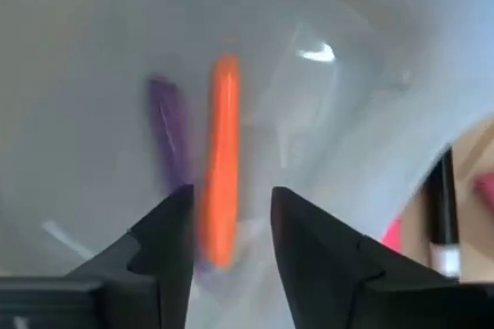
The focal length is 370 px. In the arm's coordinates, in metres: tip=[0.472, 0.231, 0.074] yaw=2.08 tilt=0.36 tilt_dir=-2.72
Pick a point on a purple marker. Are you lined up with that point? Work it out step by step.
Purple marker: pixel (169, 133)
Going straight down, the gripper lands at: (229, 191)
Gap right in the picture ~ -0.024 m
Gap up in the picture ~ 0.023 m
Picture right, in the arm's axes = (cos(yaw), sin(yaw)) = (cos(2.08), sin(2.08)) = (-0.487, 0.873)
Picture up, in the arm's axes = (-sin(yaw), cos(yaw)) = (-0.873, -0.487)
Move = gap right * picture right + gap up * picture up = -0.024 * (-0.487, 0.873) + 0.023 * (-0.873, -0.487) = (-0.008, -0.032) m
Target = tip + move = (0.472, 0.231) + (-0.008, -0.032) = (0.464, 0.199) m
Length of the move = sqrt((-0.008)**2 + (-0.032)**2) = 0.033 m
Lined up (within 0.02 m)? 0.033 >= 0.02, so no
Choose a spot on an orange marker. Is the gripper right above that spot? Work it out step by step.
Orange marker: pixel (224, 150)
Going straight down, the gripper lands at: (229, 191)
Gap right in the picture ~ -0.002 m
Gap up in the picture ~ 0.016 m
Picture right, in the arm's axes = (cos(yaw), sin(yaw)) = (cos(2.08), sin(2.08)) = (-0.487, 0.873)
Picture up, in the arm's axes = (-sin(yaw), cos(yaw)) = (-0.873, -0.487)
Move = gap right * picture right + gap up * picture up = -0.002 * (-0.487, 0.873) + 0.016 * (-0.873, -0.487) = (-0.013, -0.010) m
Target = tip + move = (0.472, 0.231) + (-0.013, -0.010) = (0.459, 0.221) m
Length of the move = sqrt((-0.013)**2 + (-0.010)**2) = 0.016 m
Lined up (within 0.02 m)? 0.016 < 0.02, so yes
